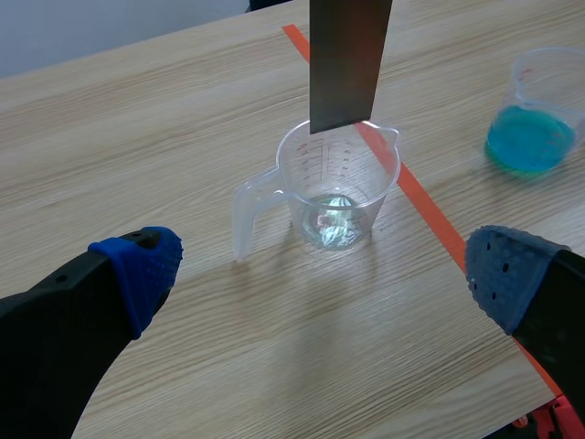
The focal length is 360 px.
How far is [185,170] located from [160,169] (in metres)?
0.028

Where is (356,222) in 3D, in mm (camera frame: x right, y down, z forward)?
(49, -3, 289)

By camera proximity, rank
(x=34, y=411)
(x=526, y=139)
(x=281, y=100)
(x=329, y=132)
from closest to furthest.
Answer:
(x=34, y=411) → (x=329, y=132) → (x=526, y=139) → (x=281, y=100)

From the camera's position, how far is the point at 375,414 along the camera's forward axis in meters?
0.261

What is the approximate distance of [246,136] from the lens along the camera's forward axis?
0.409 metres

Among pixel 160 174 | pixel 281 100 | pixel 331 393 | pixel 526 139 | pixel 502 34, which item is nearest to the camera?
pixel 331 393

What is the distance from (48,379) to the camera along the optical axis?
6.8cm

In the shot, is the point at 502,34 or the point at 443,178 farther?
the point at 502,34

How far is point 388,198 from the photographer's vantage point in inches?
14.02

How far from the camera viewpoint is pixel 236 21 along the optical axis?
0.531 meters

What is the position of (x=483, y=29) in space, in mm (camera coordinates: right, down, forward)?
(262, -275, 495)

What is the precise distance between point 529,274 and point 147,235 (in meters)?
0.095

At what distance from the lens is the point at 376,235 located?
336mm

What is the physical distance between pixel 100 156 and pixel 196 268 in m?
0.190

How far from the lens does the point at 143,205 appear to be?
1.202 feet

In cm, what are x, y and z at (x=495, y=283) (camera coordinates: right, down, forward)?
(5.2, 1.5, 9.2)

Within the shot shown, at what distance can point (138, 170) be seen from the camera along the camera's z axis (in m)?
0.389

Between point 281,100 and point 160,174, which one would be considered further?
point 281,100

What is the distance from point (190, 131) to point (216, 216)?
0.125 meters

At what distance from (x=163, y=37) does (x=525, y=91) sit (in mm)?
472

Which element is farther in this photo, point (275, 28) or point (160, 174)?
point (275, 28)

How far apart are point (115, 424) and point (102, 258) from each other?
0.248 metres

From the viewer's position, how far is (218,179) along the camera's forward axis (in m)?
0.379
